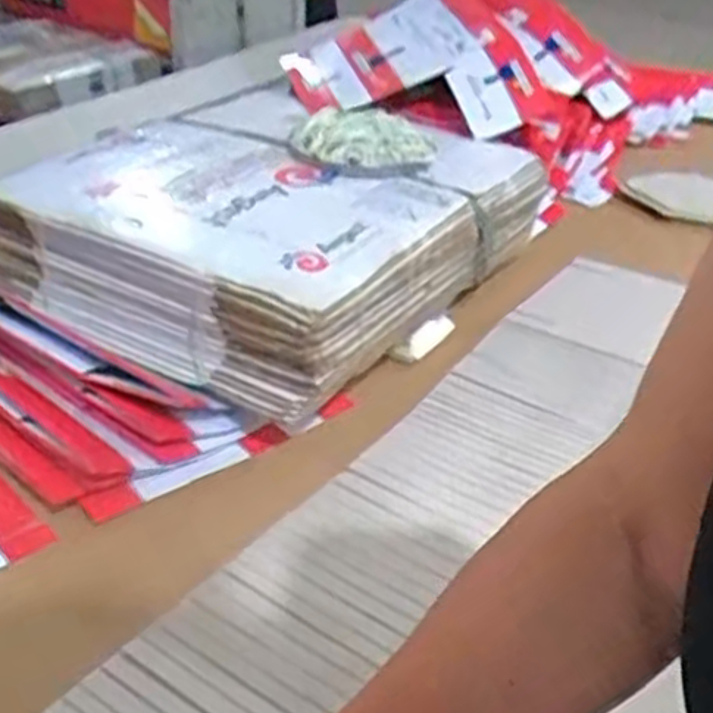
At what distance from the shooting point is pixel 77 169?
0.983 meters

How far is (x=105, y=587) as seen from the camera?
72.9cm

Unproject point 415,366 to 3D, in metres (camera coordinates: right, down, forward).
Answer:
(0.065, 0.011, 1.014)

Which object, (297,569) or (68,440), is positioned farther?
(68,440)

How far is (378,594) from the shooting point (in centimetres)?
72.3

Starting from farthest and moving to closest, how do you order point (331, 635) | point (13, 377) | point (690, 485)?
point (13, 377)
point (331, 635)
point (690, 485)

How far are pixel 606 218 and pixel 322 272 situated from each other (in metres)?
0.646

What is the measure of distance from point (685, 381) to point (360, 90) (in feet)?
3.280

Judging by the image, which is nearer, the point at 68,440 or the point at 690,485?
the point at 690,485

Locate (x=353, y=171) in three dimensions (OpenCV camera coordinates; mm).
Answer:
(-3, -200, 983)

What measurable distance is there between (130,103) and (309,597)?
3.970ft

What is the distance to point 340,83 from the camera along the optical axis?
1.260 metres

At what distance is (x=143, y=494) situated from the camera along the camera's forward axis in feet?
2.597

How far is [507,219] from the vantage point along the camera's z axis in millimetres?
1090

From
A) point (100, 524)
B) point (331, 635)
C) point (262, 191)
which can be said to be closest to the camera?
point (331, 635)

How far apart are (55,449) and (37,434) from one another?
0.85 inches

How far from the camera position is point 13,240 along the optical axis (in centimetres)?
98.7

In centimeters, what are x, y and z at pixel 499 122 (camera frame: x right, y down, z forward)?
(18.0, -29.5, 115.8)

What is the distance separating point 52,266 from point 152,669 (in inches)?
19.10

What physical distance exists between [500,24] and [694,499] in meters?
1.004

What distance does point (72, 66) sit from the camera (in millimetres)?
2589

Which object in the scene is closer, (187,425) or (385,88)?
(187,425)

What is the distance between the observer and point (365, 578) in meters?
0.739
